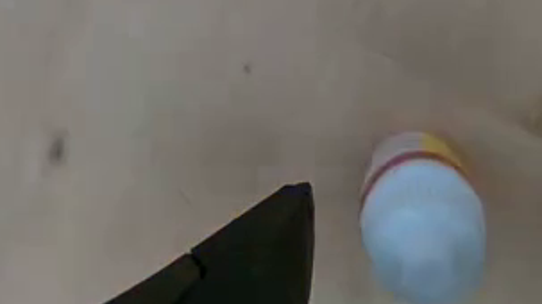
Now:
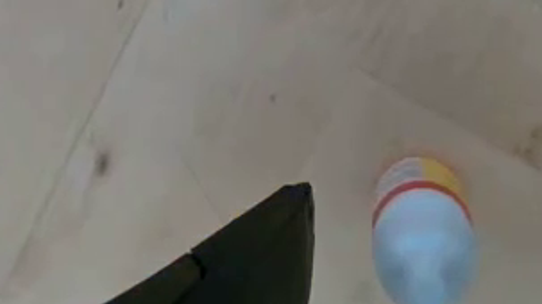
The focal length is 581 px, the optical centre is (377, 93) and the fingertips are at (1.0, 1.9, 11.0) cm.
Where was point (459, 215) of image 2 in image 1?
[465, 191]
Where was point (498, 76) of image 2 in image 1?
[501, 38]
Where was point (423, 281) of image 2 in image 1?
[423, 266]
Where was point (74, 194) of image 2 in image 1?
[23, 185]
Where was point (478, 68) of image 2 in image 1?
[478, 31]
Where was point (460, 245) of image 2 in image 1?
[466, 227]
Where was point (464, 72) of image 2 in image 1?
[462, 35]
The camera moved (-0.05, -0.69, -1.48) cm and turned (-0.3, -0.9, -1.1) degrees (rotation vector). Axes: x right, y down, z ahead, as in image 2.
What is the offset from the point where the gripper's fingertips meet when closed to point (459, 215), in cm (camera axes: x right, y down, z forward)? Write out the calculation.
In image 1: (465, 191)
Lens distortion: small
Without the rotation = (465, 191) rotated by (0.3, 0.9, 1.1) degrees = (472, 190)
Shift in y = 190 - 215 = -25 px
Pixels from centre = 190 - 93 = 97 px
Depth = (focal length · move down - pixels from centre · move ahead) / shift = (581 · (-0.69) - 97 · (-1.48)) / (-25) = (-400.89 - (-143.56)) / (-25) = -257.33 / (-25) = 10.3 cm
Right of the camera = (x - centre x) · depth / focal length = (459 - 377) · 10.3 / 581 = 1.5 cm
Down from the camera = (y - centre y) · depth / focal length = (215 - 93) · 10.3 / 581 = 2.2 cm
Offset = (right, down, depth) - fingertips = (1.5, 2.2, 10.3) - (1.0, 1.9, 11.0) = (0.5, 0.3, -0.7) cm
Between the fingers? yes
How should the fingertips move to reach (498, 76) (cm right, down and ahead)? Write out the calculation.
In image 1: (501, 38)
Lens distortion: small
Without the rotation = (501, 38) rotated by (0.3, 0.9, 1.1) degrees = (512, 37)
Shift in y = 37 - 76 = -39 px
Pixels from centre = 37 - 93 = -56 px
Depth = (focal length · move down - pixels from centre · move ahead) / shift = (581 · (-0.69) - (-56) · (-1.48)) / (-39) = (-400.89 - 82.88) / (-39) = -483.77 / (-39) = 12.4 cm
Right of the camera = (x - centre x) · depth / focal length = (498 - 377) · 12.4 / 581 = 2.6 cm
Down from the camera = (y - centre y) · depth / focal length = (76 - 93) · 12.4 / 581 = -0.4 cm
Offset = (right, down, depth) - fingertips = (2.6, -0.4, 12.4) - (1.0, 1.9, 11.0) = (1.6, -2.3, 1.4) cm
Between the fingers? no
